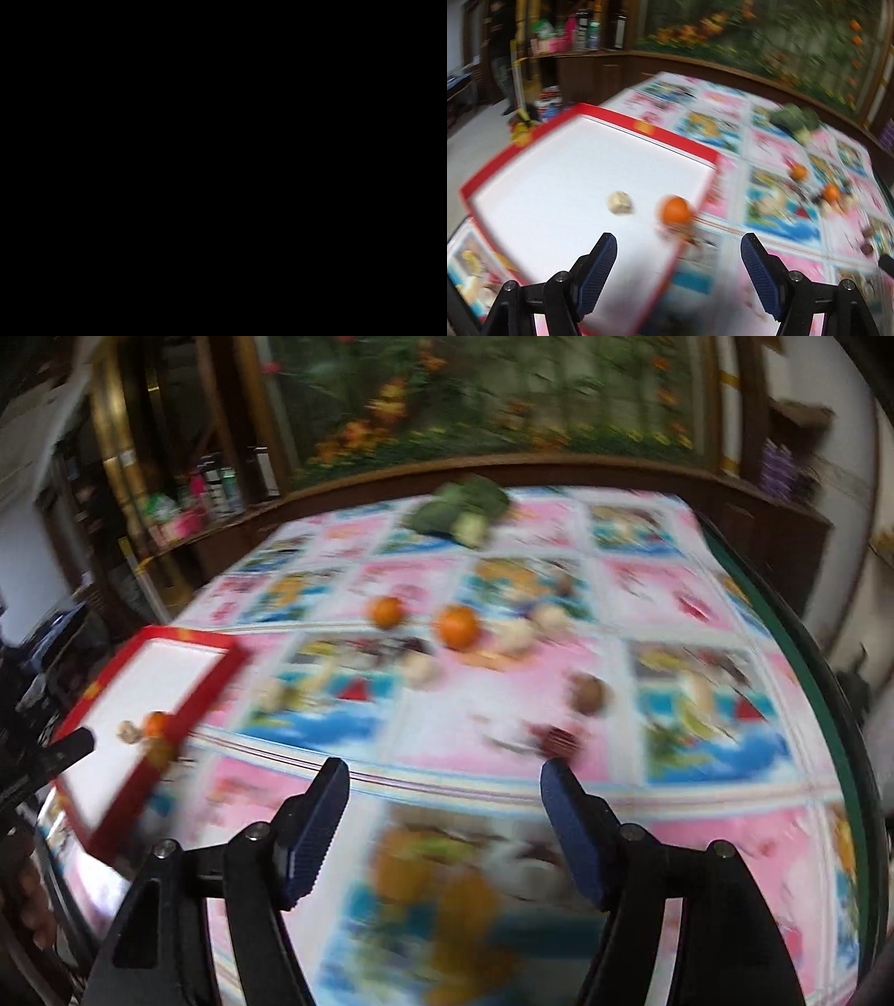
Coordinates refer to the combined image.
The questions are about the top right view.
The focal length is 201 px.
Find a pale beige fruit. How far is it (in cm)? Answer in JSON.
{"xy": [619, 202], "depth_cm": 20.0}
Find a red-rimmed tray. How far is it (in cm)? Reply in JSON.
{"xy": [681, 139], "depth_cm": 28.6}
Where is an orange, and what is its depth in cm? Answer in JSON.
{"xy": [676, 208], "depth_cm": 18.7}
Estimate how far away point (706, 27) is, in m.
1.003
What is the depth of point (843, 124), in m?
1.009
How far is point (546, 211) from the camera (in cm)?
18.1
